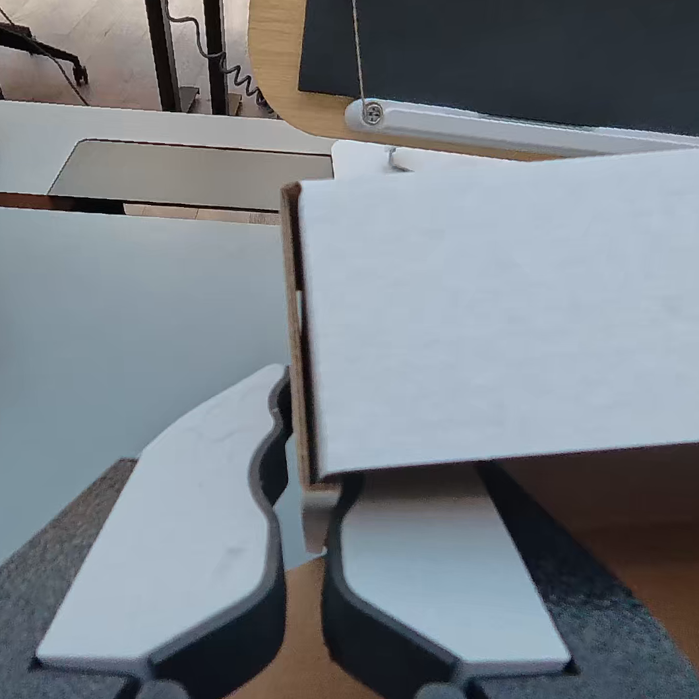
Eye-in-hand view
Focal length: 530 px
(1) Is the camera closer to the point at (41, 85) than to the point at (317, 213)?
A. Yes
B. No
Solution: B. No
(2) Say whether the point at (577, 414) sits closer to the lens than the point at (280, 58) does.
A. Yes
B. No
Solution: A. Yes
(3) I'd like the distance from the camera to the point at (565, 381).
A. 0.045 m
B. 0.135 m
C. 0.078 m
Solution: C. 0.078 m
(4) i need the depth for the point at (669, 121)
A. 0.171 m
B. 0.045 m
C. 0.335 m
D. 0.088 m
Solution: C. 0.335 m
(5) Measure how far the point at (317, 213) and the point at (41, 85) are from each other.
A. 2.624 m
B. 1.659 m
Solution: A. 2.624 m
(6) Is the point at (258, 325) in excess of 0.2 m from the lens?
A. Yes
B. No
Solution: A. Yes
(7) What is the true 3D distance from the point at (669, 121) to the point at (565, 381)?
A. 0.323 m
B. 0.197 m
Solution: A. 0.323 m
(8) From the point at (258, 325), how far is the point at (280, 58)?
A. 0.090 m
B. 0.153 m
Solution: B. 0.153 m
